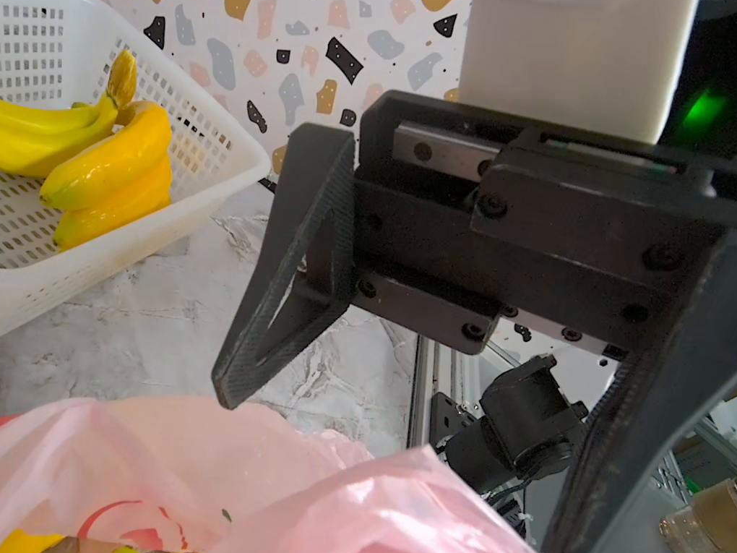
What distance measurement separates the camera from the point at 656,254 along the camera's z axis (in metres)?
0.133

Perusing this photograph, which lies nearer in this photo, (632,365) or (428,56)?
(632,365)

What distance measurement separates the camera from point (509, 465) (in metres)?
0.485

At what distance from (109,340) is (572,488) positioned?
0.354m

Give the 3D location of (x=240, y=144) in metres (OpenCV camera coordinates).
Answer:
(-0.135, -0.125, 0.505)

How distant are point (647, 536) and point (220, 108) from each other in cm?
77.6

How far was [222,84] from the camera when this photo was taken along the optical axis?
698mm

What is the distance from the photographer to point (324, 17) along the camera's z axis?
26.12 inches

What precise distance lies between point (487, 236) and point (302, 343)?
64 millimetres

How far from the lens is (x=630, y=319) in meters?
0.150

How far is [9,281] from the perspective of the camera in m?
0.224

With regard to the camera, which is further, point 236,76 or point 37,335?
point 236,76

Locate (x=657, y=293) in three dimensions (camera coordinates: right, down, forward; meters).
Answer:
(0.070, 0.005, 0.139)

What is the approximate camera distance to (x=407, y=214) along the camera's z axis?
0.165m

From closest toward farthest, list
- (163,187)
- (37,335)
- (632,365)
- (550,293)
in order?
(632,365), (550,293), (37,335), (163,187)

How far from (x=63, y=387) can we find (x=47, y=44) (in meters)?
0.341

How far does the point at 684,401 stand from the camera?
0.110 metres

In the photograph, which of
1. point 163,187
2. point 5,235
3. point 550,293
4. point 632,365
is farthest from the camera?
point 163,187

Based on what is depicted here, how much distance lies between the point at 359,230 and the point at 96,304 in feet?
0.993

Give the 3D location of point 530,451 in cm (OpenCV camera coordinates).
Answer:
(14.4, 15.2, 46.7)

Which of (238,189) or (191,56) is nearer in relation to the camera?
(238,189)

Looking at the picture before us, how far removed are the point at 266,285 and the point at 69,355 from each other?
0.284 meters

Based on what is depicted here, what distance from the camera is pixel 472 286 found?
6.69 inches
